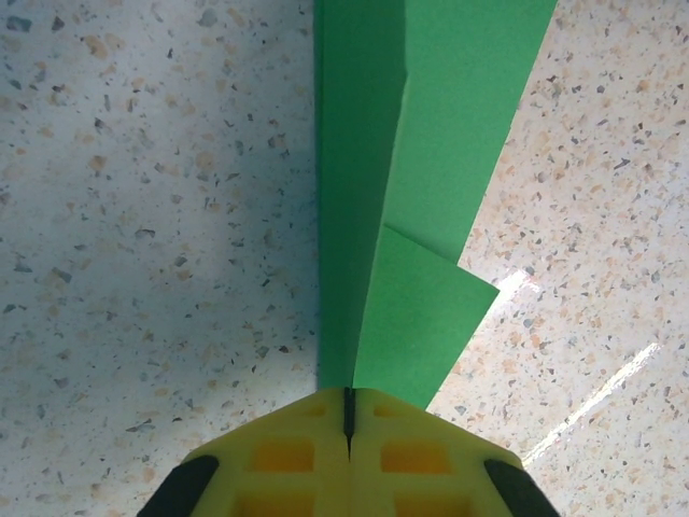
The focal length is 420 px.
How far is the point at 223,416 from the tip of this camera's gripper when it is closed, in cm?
4.0

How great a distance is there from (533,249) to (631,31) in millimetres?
67

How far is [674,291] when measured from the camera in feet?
0.438

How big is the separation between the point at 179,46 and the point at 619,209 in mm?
130

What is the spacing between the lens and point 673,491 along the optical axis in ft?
0.479

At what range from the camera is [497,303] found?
4.82 inches

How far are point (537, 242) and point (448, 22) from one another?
0.214ft

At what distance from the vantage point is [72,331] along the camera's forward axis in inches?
4.04

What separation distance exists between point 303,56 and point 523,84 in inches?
2.36

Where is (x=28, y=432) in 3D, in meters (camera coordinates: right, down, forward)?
(-0.080, 0.044, 0.104)

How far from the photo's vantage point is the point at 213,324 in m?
0.109

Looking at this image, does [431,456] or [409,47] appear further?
[409,47]

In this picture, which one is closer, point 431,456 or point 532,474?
point 431,456

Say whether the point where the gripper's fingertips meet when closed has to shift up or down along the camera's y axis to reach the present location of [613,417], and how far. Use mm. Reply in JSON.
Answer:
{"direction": "down", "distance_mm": 18}

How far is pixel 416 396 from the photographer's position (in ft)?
0.390

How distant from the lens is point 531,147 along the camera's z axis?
0.117 m

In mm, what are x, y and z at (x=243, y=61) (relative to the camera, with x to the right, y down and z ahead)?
(-24, -47, 100)

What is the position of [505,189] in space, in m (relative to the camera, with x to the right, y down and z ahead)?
(0.045, -0.019, 0.118)

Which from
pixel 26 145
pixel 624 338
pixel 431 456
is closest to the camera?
pixel 431 456

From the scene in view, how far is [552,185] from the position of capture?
120mm

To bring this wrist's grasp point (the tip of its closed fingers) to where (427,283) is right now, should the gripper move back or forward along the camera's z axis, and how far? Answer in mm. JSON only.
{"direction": "forward", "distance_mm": 19}

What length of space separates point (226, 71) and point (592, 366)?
137 mm

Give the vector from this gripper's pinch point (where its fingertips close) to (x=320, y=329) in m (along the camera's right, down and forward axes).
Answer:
(-0.008, -0.015, 0.021)

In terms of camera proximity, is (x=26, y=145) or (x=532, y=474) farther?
(x=532, y=474)

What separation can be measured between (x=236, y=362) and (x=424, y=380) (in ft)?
0.171

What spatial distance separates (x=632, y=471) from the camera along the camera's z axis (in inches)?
5.57

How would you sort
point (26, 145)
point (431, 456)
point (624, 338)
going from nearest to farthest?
1. point (431, 456)
2. point (26, 145)
3. point (624, 338)
